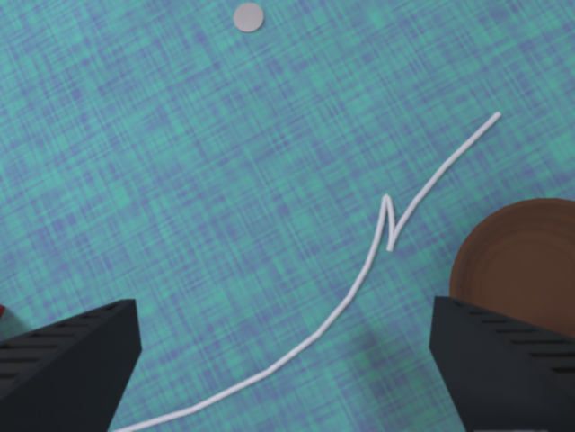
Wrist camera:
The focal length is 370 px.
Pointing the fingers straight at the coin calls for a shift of 2.4cm left and 12.2cm up.
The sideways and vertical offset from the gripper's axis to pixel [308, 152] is 1.5cm right and 3.6cm up.
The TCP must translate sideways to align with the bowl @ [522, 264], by 13.9cm right.
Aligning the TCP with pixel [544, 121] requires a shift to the right.
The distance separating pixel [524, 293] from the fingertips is 17.3cm.
